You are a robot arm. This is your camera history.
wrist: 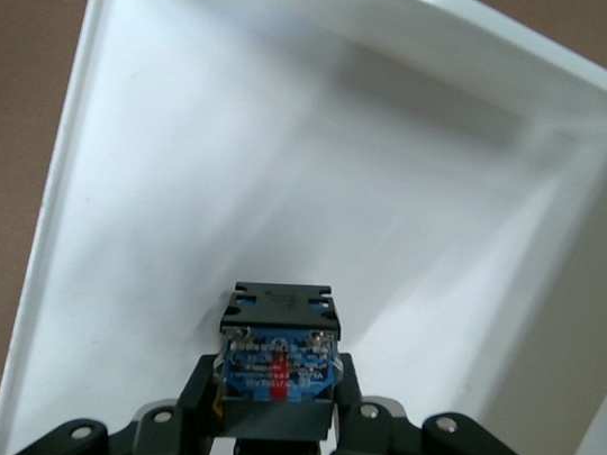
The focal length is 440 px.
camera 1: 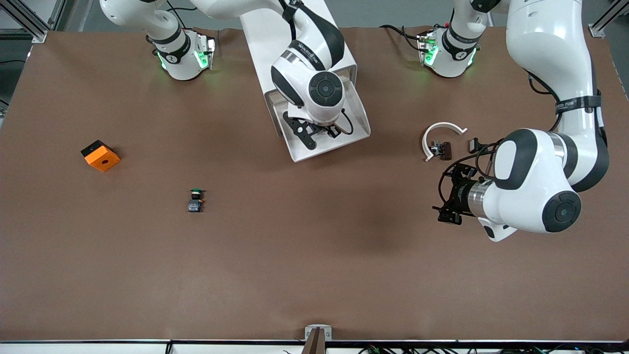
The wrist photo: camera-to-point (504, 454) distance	3.8 inches.
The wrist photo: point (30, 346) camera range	6.2 inches.
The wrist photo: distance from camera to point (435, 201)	7.3 inches.
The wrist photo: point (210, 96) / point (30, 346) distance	4.4 inches.
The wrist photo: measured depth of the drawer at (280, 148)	6.6 inches.
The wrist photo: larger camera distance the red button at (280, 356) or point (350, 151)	Point (350, 151).
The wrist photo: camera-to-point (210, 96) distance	6.1 inches.
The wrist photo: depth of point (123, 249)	6.3 inches.
